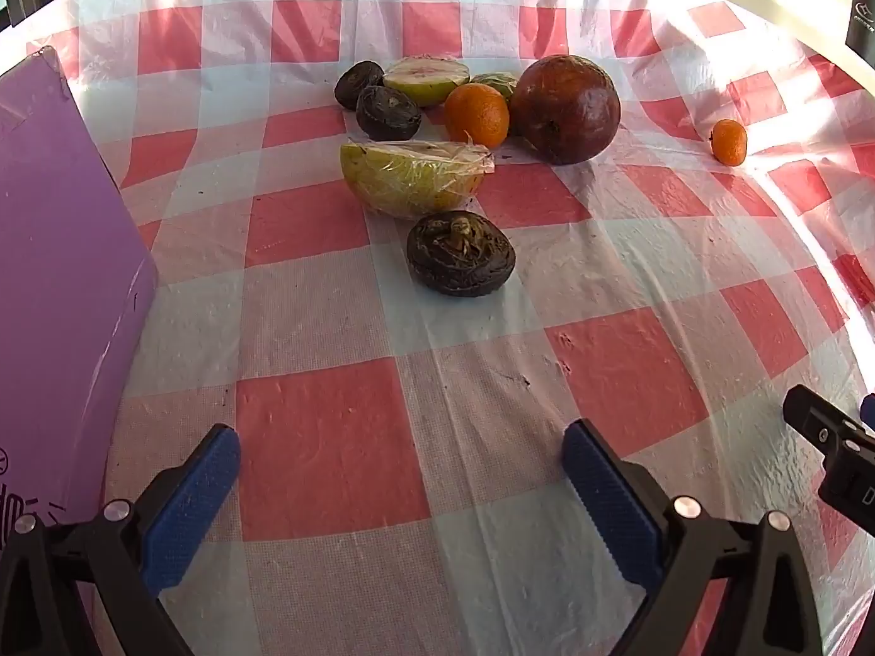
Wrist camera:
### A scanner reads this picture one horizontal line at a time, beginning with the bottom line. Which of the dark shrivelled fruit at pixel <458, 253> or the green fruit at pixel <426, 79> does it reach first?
the dark shrivelled fruit

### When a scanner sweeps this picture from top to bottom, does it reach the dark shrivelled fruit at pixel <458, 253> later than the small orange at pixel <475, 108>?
yes

